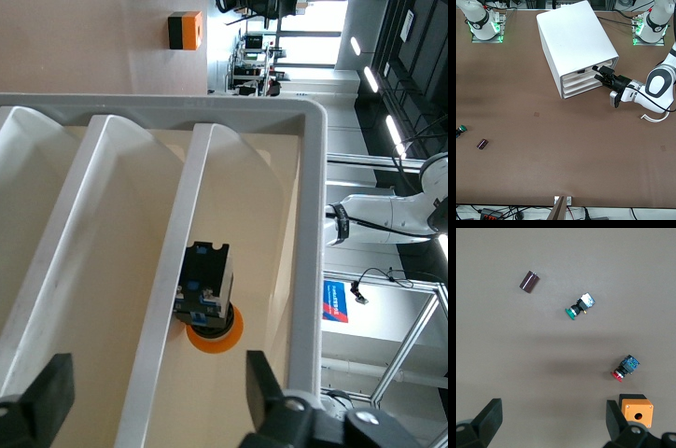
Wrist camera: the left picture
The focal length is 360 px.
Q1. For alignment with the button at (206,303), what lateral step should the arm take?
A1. Compared with the fingertips, the button at (206,303) sits off to the side by 2.2 centimeters to the right.

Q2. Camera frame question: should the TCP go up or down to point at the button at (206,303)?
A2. To aim directly at the button at (206,303), the end effector must shift, in its own camera frame, up.

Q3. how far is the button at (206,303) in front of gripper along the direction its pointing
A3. Ignoring sideways offset, the button at (206,303) is ahead of the fingertips along the gripper's axis by 2.3 centimeters.

